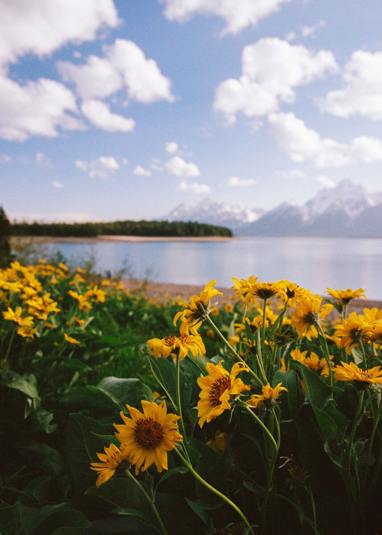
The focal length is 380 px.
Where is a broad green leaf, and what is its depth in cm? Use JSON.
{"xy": [83, 449], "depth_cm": 42.3}
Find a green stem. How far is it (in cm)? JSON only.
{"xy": [178, 401], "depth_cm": 35.3}
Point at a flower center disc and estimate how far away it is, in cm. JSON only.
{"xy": [148, 433], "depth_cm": 35.1}
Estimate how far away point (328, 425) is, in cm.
37.2
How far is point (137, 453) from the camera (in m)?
0.350
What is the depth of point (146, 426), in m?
0.352
